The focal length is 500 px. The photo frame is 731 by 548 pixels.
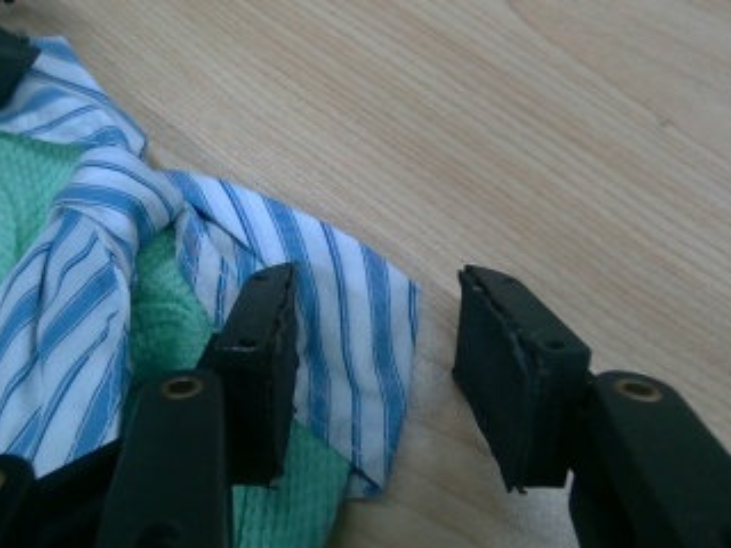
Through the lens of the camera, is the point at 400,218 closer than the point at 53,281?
No

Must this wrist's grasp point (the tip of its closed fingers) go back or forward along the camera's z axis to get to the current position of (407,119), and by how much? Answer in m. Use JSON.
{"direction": "forward", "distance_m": 0.020}

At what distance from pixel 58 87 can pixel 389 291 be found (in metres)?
0.096

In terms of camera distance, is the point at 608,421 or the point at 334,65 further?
the point at 334,65

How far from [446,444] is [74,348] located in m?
0.078

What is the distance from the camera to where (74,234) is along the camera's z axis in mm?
98

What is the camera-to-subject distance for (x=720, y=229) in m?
0.125

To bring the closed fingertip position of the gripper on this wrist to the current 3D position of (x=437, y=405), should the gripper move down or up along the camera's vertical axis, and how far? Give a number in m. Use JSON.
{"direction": "down", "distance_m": 0.020}

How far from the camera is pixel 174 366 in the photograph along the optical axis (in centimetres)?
8.9

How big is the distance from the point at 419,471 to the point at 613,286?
0.062 meters

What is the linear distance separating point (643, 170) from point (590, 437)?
8.8 cm

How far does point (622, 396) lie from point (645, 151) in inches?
3.46

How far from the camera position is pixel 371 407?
4.14 inches

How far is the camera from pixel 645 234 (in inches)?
4.87

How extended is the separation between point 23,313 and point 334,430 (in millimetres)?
66

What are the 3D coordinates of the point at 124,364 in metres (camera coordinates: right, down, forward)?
(-0.045, 0.017, 0.089)

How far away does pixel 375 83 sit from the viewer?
13.6 cm

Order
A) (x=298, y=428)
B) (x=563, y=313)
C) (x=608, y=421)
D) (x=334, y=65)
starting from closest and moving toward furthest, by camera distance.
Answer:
1. (x=608, y=421)
2. (x=298, y=428)
3. (x=563, y=313)
4. (x=334, y=65)

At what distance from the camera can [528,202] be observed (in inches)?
4.96

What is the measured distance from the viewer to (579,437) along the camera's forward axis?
7.1cm

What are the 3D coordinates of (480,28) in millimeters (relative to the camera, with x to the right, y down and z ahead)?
(33, -70, 143)

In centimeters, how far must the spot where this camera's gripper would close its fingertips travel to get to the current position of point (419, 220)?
2.7

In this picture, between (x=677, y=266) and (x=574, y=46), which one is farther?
(x=574, y=46)

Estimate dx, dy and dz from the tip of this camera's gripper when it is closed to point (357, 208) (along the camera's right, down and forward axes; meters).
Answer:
(-0.004, -0.025, 0.011)

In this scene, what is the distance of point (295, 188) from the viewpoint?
125mm

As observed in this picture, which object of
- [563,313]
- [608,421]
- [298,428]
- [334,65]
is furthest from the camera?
[334,65]

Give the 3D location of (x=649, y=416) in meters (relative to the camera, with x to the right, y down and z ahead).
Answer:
(0.035, 0.018, 0.064)
